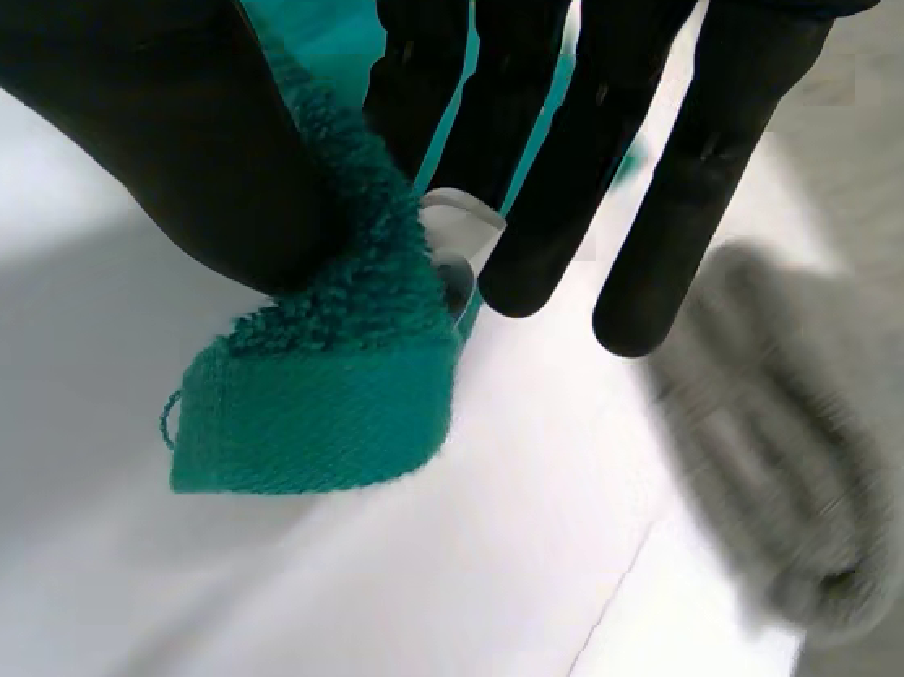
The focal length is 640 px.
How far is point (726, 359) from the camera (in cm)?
31.2
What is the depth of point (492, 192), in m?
0.136
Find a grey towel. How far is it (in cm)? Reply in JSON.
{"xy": [761, 372], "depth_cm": 30.5}
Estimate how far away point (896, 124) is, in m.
0.543
